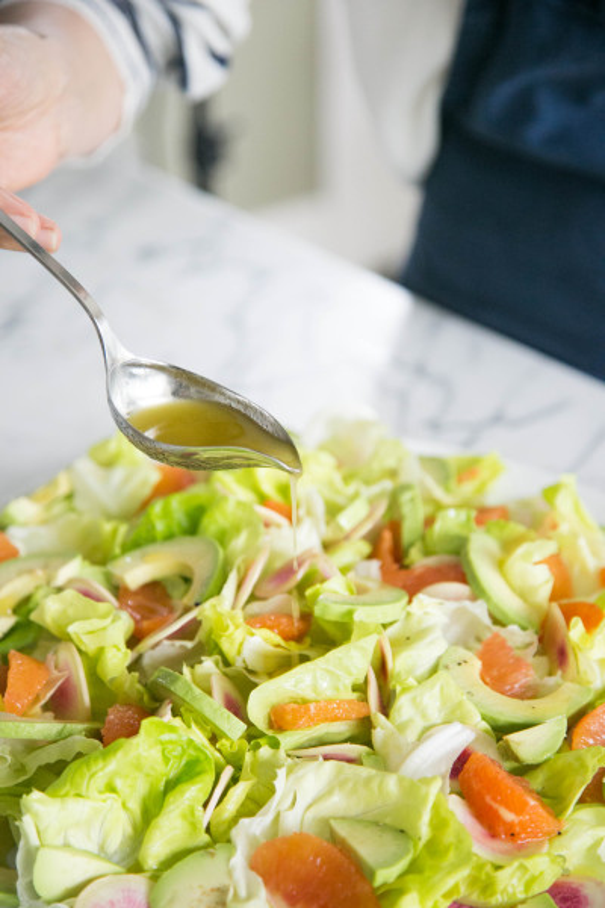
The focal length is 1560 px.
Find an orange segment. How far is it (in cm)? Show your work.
Position in the image: (505, 802)
Edge pixels: (463, 768), (549, 837)
Size in pixels = √((549 − 463)² + (837 − 768)²) = 110 px
Actual size ≈ 4.7 cm
Distance from the camera = focal length × actual size ÷ size in pixels = 1560 × 4.7 ÷ 110 = 66.7 cm
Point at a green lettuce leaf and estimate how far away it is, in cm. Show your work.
Position in the image: (129, 799)
Edge pixels: (21, 827), (214, 771)
Size in pixels = √((214 − 21)² + (827 − 771)²) = 201 px
Actual size ≈ 8.3 cm
Distance from the camera = focal length × actual size ÷ size in pixels = 1560 × 8.3 ÷ 201 = 64.4 cm
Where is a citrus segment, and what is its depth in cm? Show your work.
Position in the image: (310, 873)
Edge pixels: (253, 855), (375, 896)
Size in pixels = √((375 − 253)² + (896 − 855)²) = 129 px
Actual size ≈ 5.1 cm
Distance from the camera = focal length × actual size ÷ size in pixels = 1560 × 5.1 ÷ 129 = 61.7 cm
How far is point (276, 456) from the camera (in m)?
0.72
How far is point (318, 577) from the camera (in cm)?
75.6
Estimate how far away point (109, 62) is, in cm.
99.6
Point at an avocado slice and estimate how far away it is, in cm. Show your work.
Position in the image: (510, 705)
Edge pixels: (440, 666), (573, 715)
Size in pixels = √((573 − 440)² + (715 − 666)²) = 142 px
Actual size ≈ 6.4 cm
Distance from the camera = focal length × actual size ÷ size in pixels = 1560 × 6.4 ÷ 142 = 70.3 cm
